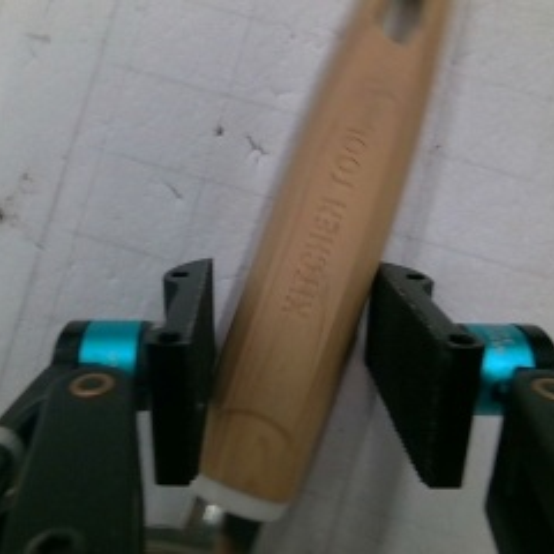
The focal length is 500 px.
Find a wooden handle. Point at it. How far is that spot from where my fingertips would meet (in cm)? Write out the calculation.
Where the fingertips would meet: at (287, 310), depth ≈ 11.4 cm
Wooden handle: at (322, 248), depth ≈ 8.3 cm
Ahead = object depth - fingertip depth = 8.3 - 11.4 = -3.1 cm
Right of the fingertips ≈ 0.3 cm
Down from the fingertips ≈ -1.2 cm
Straight-line distance = √(ahead² + right² + down²) = √((-3.1)² + 0.3² + (-1.2)²) = 3.3 cm
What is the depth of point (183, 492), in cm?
9.5
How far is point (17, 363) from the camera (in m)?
0.109
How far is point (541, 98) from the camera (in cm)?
11.2
